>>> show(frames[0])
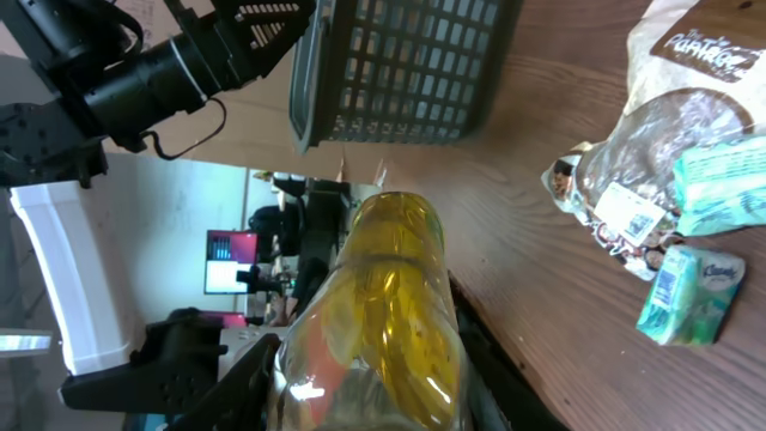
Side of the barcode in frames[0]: right.
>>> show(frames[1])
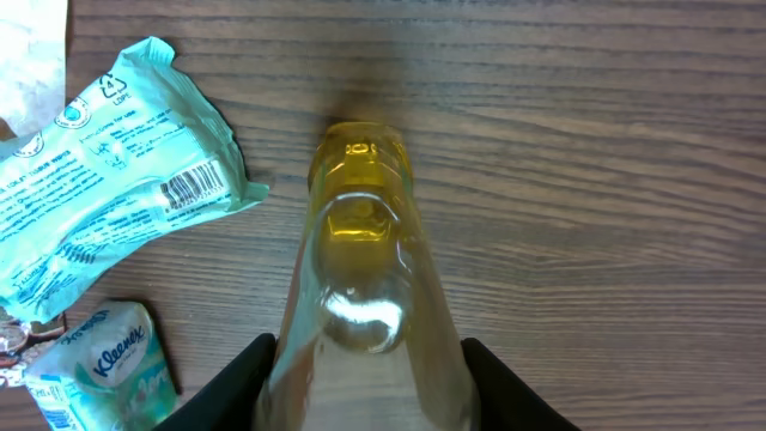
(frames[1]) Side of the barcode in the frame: left.
